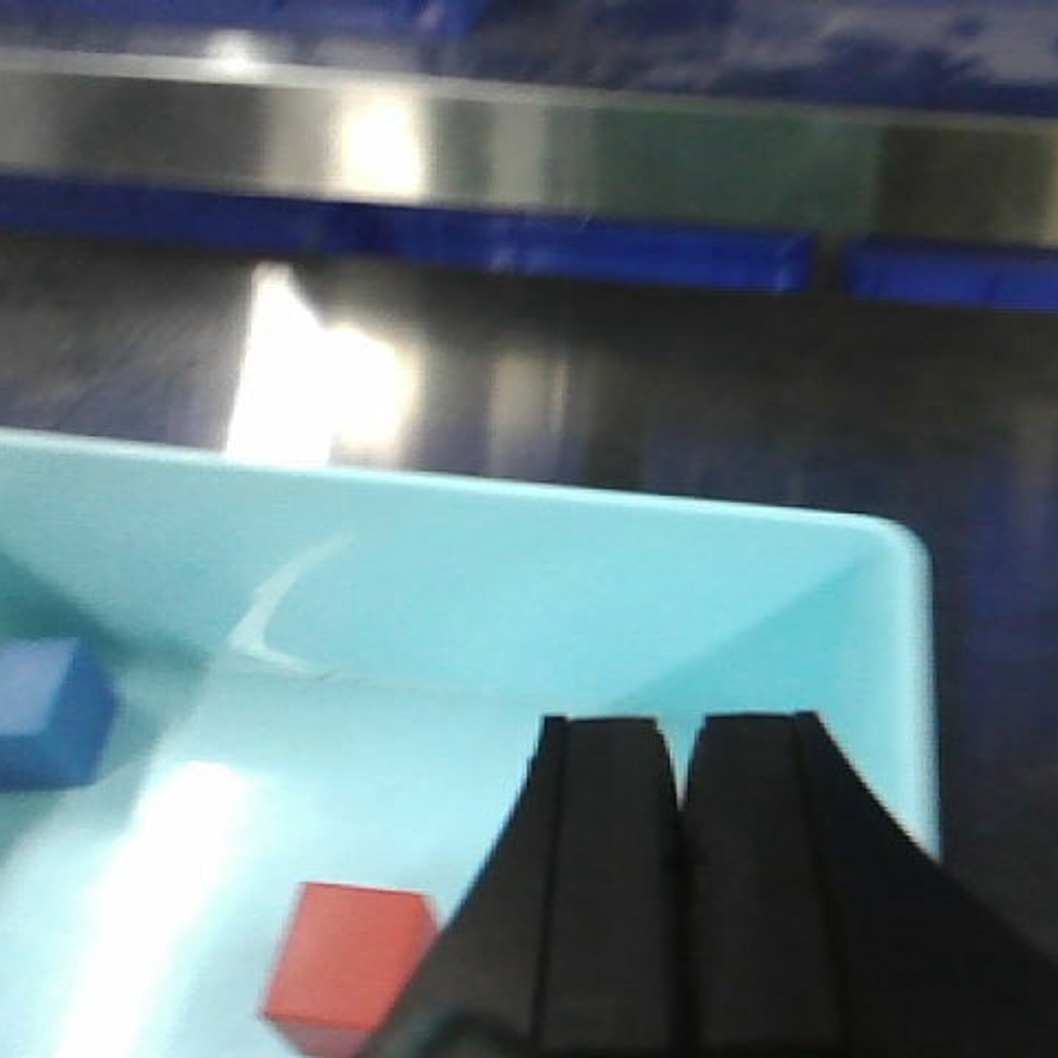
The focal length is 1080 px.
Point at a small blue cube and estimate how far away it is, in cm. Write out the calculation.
Pixel: (42, 695)
Edges: (44, 640), (44, 787)
Apparent size = 787 − 640 = 147 px
True size ≈ 4.7 cm
Depth = focal length × true size / apparent size = 1080 × 4.7 / 147 = 34.5 cm
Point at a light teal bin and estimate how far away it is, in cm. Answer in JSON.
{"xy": [340, 649], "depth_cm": 37.5}
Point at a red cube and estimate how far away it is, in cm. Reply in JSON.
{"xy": [355, 942], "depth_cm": 29.0}
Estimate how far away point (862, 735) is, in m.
0.285
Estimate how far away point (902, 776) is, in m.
0.249
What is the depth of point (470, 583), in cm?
34.1
